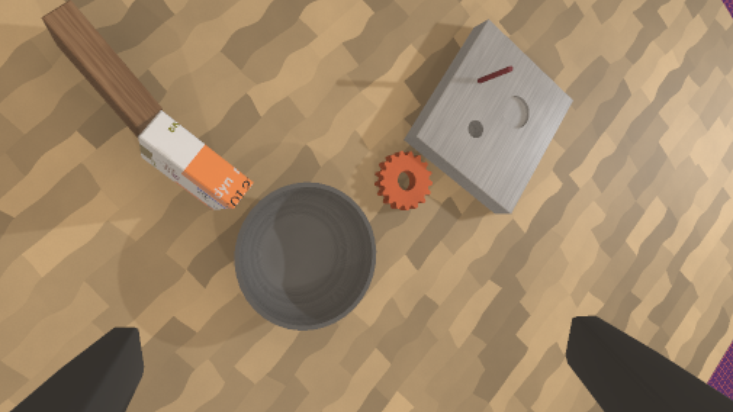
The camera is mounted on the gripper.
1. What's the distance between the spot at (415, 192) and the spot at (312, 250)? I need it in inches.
3.5 in.
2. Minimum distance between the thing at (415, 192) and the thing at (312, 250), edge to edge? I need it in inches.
1.3 in.
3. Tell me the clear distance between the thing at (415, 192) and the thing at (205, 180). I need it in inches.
4.2 in.
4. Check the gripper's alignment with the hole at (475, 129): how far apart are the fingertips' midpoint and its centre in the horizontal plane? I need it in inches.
8.1 in.
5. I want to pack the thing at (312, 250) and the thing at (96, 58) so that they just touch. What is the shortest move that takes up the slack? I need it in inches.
3.0 in.
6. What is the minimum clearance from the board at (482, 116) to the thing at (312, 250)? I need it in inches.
2.8 in.
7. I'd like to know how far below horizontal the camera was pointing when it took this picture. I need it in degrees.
66 degrees.
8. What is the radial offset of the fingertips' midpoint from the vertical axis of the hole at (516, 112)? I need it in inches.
9.7 in.
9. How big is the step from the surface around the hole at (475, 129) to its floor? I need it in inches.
0.5 in.
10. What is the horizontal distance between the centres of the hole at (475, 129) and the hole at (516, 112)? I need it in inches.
1.6 in.
